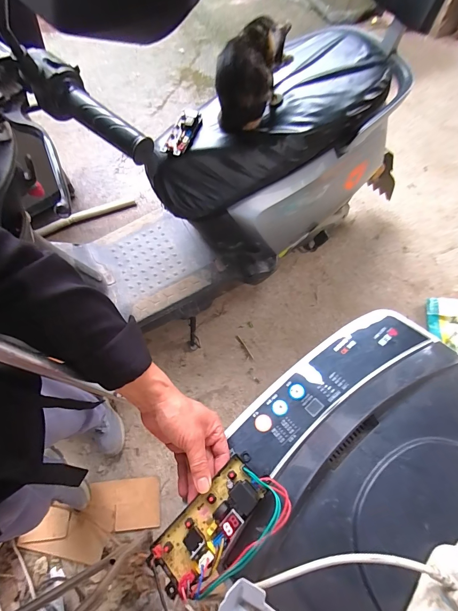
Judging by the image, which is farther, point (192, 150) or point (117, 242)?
point (117, 242)

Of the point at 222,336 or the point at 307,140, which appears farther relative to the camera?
the point at 222,336

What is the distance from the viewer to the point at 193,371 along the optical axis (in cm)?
123.9

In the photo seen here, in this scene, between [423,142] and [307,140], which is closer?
[307,140]

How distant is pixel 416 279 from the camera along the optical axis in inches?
53.31

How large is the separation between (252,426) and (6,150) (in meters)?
0.61

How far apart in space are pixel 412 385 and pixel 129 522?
3.308 ft

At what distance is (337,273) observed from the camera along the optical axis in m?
1.40

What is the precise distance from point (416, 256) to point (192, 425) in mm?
1384

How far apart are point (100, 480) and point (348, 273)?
1254 mm

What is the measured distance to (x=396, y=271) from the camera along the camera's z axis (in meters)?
1.38

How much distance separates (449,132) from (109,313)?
2.18m

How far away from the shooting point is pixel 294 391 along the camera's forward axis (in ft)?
1.53

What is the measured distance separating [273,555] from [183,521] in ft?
0.35

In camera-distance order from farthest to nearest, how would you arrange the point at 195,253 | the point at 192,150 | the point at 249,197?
the point at 195,253
the point at 249,197
the point at 192,150

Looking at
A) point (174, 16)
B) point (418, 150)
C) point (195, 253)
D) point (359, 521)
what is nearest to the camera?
point (174, 16)

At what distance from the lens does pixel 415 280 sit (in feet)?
4.43

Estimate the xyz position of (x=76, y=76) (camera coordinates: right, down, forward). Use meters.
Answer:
(-0.184, -0.277, 0.379)

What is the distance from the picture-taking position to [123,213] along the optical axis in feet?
5.24

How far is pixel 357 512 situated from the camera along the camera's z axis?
0.37 m

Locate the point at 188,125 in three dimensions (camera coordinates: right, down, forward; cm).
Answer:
(-9.8, -43.0, 75.2)

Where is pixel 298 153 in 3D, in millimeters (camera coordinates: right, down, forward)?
(175, -386, 795)

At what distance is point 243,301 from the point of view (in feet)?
4.47
